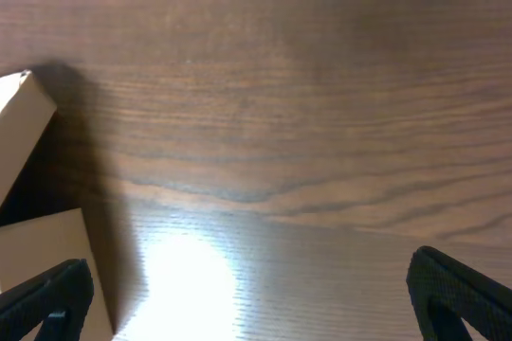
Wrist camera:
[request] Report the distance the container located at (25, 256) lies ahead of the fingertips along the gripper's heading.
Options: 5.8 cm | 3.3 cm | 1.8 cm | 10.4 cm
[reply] 10.4 cm
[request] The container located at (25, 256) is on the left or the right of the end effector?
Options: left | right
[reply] left
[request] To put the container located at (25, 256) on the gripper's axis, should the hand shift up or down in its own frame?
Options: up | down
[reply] down
